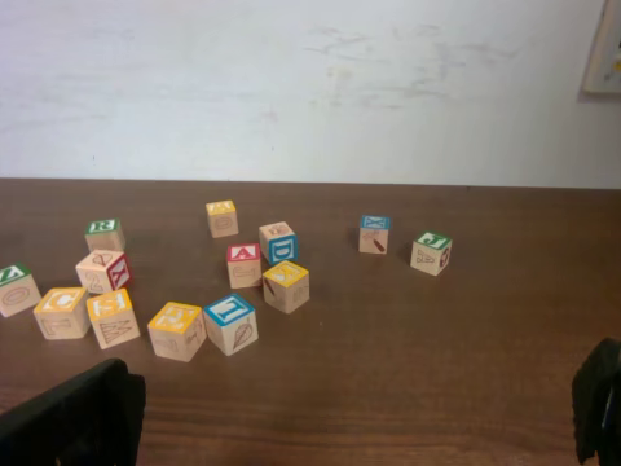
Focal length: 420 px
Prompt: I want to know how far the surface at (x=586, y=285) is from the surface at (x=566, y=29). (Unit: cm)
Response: It's about 33.8 centimetres.

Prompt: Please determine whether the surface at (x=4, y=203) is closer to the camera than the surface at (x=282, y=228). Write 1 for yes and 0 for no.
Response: 0

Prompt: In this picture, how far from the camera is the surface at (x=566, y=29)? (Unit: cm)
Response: Close to 51.4 centimetres.

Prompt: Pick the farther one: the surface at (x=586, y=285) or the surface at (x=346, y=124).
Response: I think the surface at (x=346, y=124).

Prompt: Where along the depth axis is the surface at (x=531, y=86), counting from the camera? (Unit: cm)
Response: Depth: 55.2 centimetres.

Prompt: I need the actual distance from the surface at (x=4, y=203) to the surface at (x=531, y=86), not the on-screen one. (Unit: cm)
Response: Approximately 73.0 centimetres.

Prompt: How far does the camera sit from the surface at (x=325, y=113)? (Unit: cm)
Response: The camera is 58.9 centimetres from the surface at (x=325, y=113).

